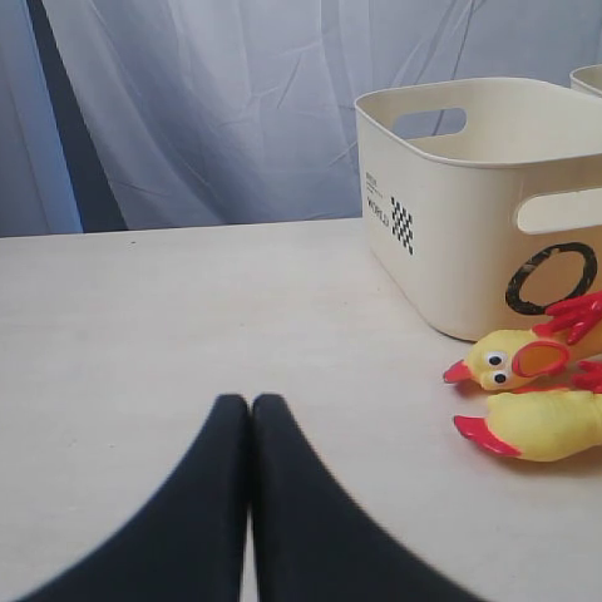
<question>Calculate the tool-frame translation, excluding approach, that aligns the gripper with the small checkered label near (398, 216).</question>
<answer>4.6 inches to the right, then 2.2 inches down</answer>
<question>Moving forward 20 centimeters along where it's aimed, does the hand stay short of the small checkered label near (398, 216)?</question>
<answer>Yes</answer>
